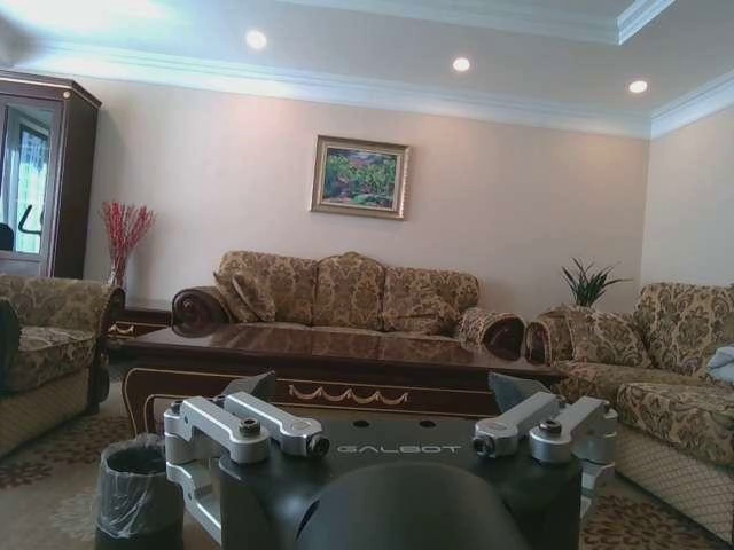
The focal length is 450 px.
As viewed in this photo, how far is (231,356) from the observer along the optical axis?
1.636 m

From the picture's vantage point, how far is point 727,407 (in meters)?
1.536

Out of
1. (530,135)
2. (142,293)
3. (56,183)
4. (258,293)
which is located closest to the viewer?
(258,293)

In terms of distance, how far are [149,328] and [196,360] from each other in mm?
1350

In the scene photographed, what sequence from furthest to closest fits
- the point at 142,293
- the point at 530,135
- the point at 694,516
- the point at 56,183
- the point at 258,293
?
1. the point at 530,135
2. the point at 142,293
3. the point at 56,183
4. the point at 258,293
5. the point at 694,516

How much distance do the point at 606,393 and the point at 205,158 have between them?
10.667 ft

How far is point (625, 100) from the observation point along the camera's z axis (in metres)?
3.698

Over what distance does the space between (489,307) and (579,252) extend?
951 millimetres

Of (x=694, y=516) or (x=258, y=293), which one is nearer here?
(x=694, y=516)

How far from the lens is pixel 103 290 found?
7.395 feet

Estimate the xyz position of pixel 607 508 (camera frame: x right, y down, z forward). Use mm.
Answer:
(897, 840, 1620)

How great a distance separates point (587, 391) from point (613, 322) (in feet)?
1.924

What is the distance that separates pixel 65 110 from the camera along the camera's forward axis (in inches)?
124.71

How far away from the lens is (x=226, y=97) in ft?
12.013

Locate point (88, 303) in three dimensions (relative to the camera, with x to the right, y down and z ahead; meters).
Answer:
(-1.343, 0.121, 2.191)

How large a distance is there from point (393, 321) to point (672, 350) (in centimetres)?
171.8

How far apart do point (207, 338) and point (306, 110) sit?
8.213ft

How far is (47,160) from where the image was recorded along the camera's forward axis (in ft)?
10.460

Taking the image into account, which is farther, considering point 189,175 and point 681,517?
point 189,175

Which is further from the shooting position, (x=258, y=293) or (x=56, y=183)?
(x=56, y=183)

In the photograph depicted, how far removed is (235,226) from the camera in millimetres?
3667

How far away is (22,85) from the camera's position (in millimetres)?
3131

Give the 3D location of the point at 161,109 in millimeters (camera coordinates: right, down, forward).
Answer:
(-1629, -1378, 3617)
